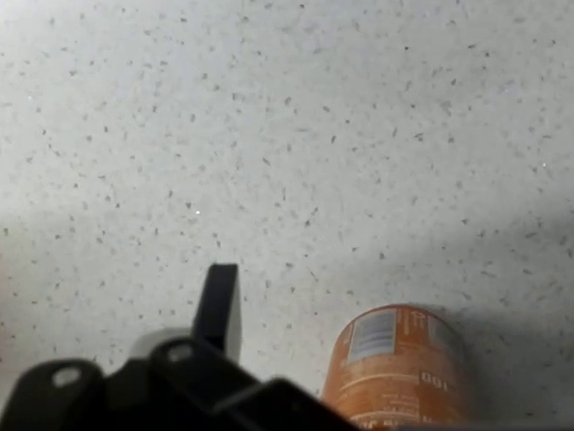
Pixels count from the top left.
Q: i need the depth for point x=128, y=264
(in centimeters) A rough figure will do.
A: Roughly 28 cm.
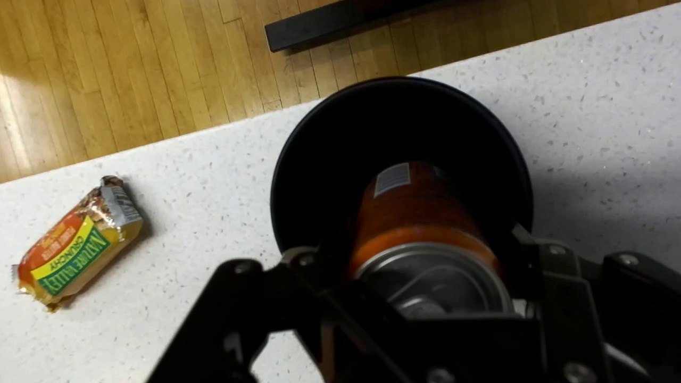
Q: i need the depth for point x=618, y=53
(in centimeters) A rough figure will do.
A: Roughly 22 cm.
